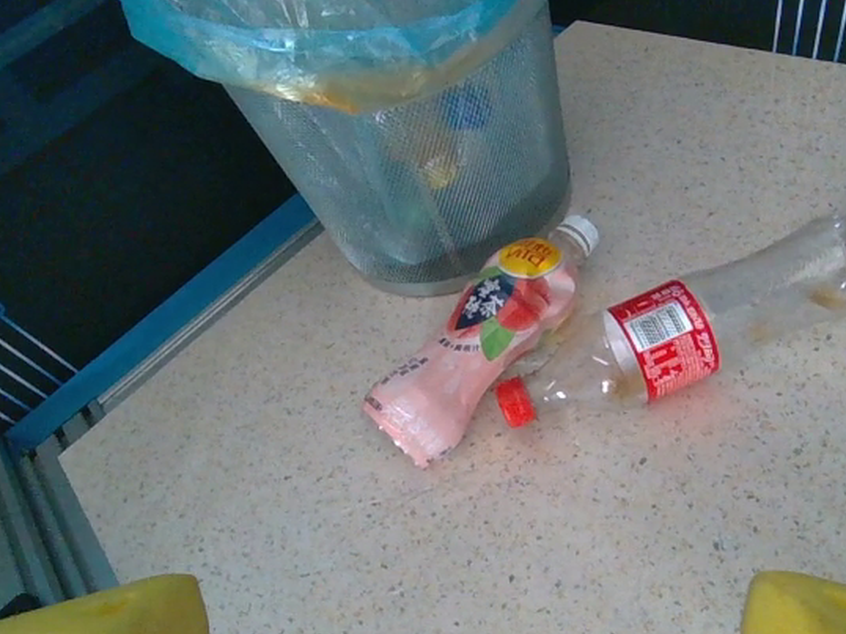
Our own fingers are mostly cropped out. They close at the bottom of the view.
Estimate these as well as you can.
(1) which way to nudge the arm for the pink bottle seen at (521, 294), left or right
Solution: right
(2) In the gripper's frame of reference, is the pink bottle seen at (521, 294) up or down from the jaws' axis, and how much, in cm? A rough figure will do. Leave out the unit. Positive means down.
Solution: 6
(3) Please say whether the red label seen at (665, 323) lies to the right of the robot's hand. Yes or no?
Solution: yes
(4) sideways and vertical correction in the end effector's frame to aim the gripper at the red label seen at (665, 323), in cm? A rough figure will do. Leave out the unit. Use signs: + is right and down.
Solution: (11, 6)
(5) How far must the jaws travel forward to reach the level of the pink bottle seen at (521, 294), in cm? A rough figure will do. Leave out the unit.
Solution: 31
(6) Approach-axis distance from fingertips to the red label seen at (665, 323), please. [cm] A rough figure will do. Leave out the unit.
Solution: 26
